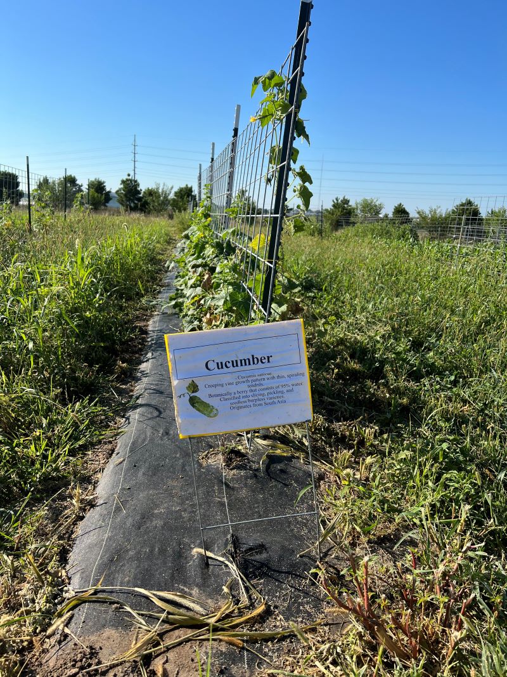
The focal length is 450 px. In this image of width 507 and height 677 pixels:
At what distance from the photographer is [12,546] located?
177 cm

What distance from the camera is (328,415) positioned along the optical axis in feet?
8.73

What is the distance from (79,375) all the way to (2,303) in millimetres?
875

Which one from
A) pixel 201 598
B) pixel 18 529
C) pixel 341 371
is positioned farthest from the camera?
pixel 341 371

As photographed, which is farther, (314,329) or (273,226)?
(314,329)

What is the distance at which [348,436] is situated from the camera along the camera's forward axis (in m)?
2.43

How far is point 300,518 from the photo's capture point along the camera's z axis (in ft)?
6.12

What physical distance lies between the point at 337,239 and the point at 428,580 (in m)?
11.3

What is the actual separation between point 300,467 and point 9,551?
128 centimetres

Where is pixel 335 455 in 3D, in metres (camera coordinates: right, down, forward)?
(0.41, 0.58, 2.24)

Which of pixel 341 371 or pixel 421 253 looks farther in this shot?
pixel 421 253

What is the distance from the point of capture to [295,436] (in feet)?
8.04

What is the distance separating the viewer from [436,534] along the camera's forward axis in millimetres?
1608

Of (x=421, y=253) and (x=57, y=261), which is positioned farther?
(x=421, y=253)

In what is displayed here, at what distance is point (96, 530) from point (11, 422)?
39.3 inches

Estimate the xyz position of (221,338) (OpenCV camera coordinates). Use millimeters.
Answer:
(-114, 0, 1616)

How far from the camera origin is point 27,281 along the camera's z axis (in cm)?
396

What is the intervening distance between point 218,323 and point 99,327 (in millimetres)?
1171

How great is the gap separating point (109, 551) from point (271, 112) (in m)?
1.97

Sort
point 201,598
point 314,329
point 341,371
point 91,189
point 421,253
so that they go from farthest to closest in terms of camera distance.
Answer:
point 91,189 > point 421,253 > point 314,329 > point 341,371 > point 201,598

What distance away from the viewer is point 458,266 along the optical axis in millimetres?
5379

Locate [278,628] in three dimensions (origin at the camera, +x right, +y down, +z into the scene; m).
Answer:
(0.08, 0.89, 1.39)

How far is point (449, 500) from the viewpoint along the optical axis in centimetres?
188
